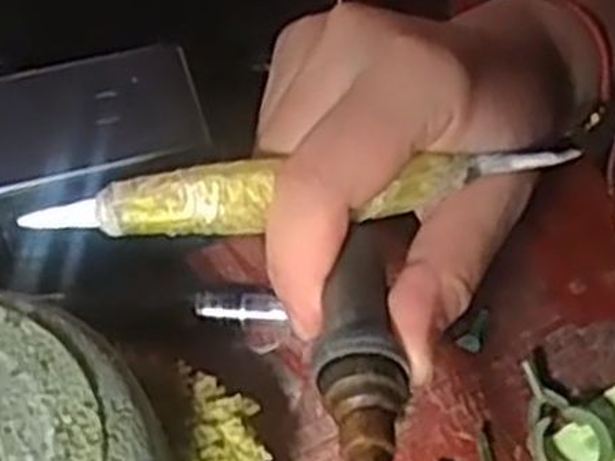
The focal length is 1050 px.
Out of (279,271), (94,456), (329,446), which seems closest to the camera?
(94,456)

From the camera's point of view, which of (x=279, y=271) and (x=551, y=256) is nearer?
(x=279, y=271)

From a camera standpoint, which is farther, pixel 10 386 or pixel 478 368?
pixel 478 368

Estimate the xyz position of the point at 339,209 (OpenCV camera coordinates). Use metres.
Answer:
(0.008, -0.005, 0.265)

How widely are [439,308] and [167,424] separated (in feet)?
0.26

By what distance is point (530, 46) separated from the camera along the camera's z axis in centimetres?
32.9

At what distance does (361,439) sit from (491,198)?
0.09 meters

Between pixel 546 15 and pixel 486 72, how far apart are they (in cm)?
7.9

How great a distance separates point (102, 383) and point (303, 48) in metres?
0.11

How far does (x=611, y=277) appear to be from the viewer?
1.149 ft

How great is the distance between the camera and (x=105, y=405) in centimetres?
24.8

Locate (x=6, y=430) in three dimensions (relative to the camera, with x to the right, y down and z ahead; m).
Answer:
(-0.069, 0.046, 0.241)

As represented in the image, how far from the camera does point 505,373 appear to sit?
1.083 ft

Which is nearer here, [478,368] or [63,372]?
[63,372]

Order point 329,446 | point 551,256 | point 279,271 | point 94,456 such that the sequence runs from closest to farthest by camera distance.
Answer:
1. point 94,456
2. point 279,271
3. point 329,446
4. point 551,256

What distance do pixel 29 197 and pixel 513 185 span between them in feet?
0.46

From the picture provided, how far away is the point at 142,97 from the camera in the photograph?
32.3cm

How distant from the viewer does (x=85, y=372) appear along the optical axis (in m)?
0.25

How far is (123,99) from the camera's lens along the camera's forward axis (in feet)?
1.06

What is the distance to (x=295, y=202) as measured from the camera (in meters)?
0.27

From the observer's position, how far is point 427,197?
288mm

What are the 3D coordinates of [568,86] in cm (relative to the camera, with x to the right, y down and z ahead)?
(8.4, -4.6, 33.6)
